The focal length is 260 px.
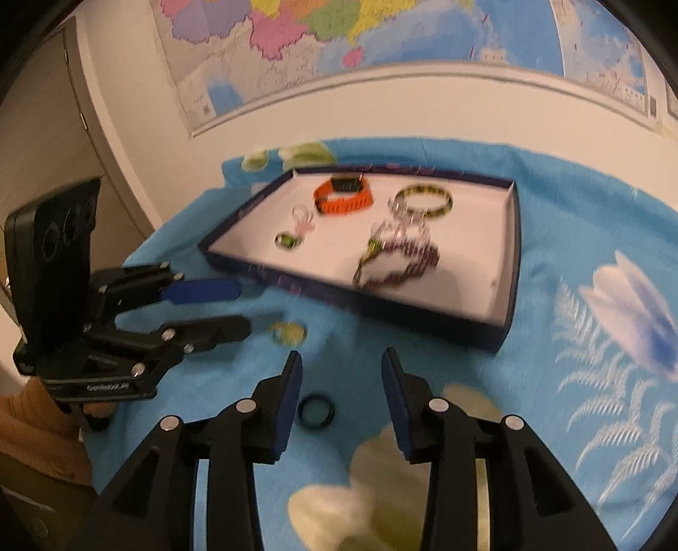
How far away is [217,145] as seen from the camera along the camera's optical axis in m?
0.51

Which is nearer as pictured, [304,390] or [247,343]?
[304,390]

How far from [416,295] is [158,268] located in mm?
198

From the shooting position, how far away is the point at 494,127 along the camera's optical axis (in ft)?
0.77

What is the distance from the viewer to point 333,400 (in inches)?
5.60

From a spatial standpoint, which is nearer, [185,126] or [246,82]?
[246,82]

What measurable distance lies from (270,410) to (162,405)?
0.15 metres

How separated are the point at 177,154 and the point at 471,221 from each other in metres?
0.83

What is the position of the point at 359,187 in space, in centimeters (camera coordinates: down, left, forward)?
(-12.5, -2.3, 28.8)

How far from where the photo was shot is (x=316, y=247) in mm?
243

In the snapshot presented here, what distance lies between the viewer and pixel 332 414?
135mm

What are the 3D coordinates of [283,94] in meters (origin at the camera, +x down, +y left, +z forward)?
(-0.337, 0.097, 0.340)

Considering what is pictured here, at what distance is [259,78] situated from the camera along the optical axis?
1.070 ft

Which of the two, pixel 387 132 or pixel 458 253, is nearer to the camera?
pixel 458 253

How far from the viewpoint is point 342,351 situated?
16.4 centimetres

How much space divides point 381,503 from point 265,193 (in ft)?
1.14

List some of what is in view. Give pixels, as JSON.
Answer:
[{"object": "green-and-yellow ring", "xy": [288, 332]}, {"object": "tray", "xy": [511, 271]}, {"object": "black ring", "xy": [316, 412]}]

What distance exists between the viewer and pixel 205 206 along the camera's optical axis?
43.3 centimetres
